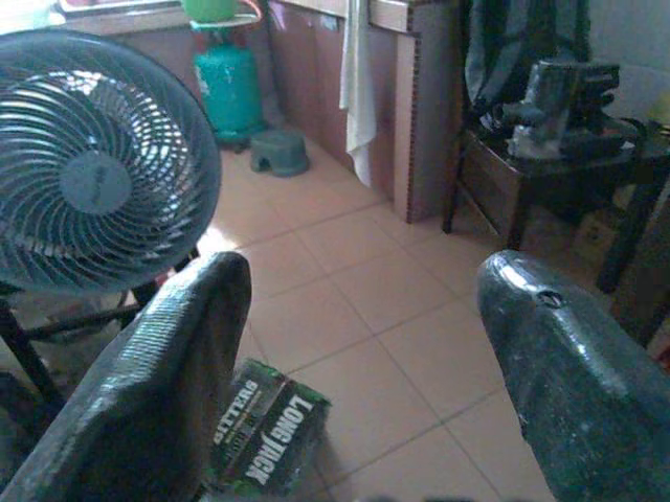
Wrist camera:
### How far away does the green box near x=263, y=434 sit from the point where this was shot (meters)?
0.704 m

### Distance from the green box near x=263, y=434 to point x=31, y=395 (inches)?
20.1 in

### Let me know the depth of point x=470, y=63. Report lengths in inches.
38.5 in

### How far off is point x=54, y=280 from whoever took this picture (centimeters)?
41.0 cm

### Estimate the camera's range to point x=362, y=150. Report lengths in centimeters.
130.6 cm

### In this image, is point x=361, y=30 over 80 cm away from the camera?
Yes

